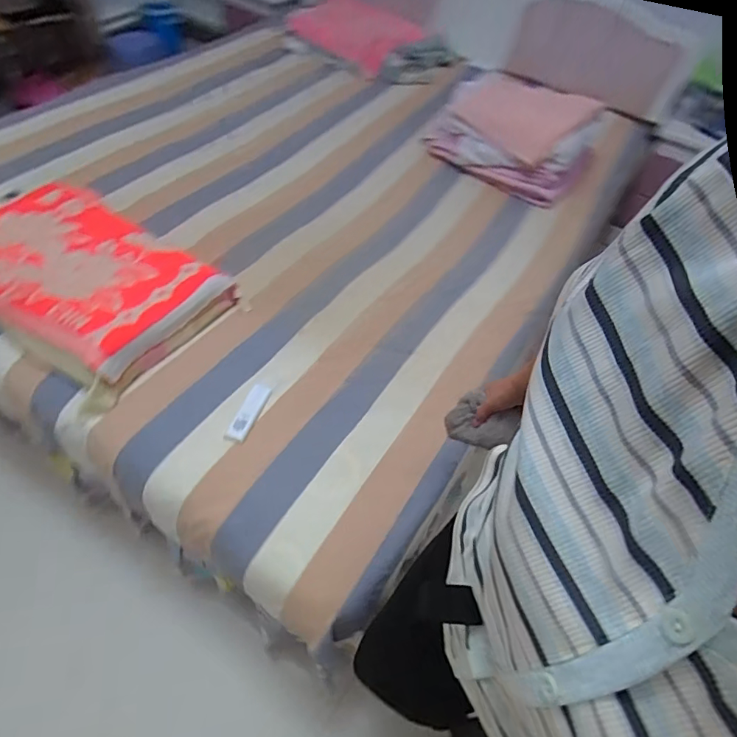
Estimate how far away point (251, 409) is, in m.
0.968
